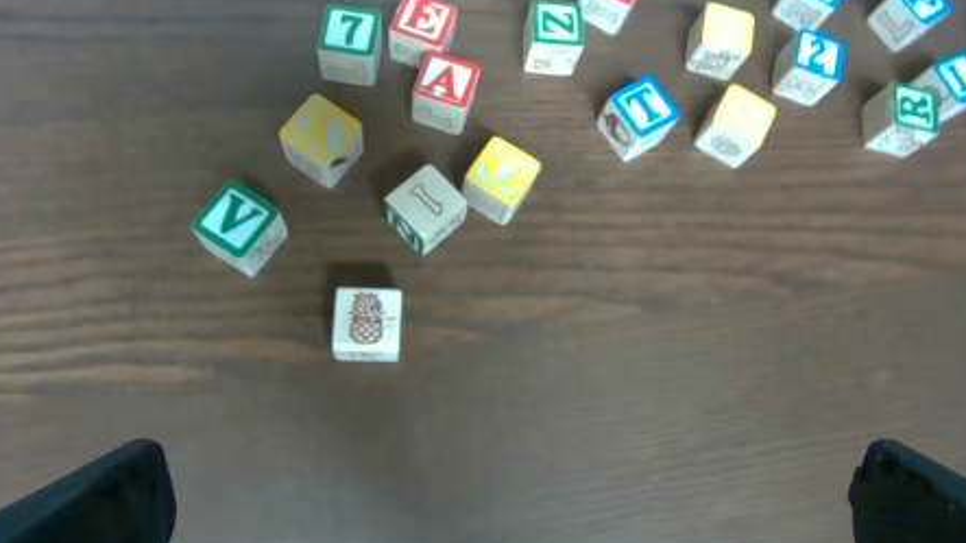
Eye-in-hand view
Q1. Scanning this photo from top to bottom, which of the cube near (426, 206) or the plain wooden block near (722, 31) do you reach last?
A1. The cube.

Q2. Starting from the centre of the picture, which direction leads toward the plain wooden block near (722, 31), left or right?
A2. Right.

